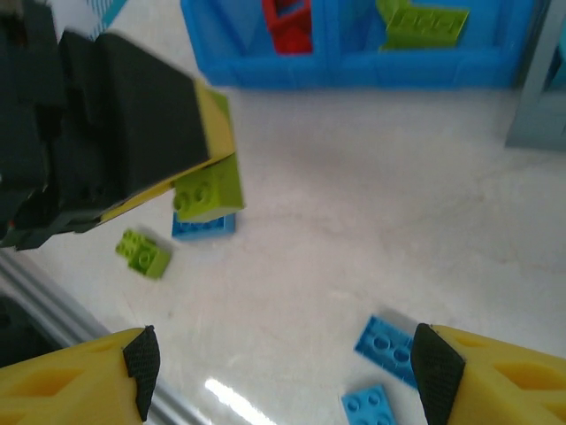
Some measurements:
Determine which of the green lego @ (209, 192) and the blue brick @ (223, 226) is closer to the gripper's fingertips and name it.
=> green lego
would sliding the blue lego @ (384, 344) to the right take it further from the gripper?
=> Yes.
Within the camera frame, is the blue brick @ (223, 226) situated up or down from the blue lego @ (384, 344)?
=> up
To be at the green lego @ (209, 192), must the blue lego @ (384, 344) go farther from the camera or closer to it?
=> closer
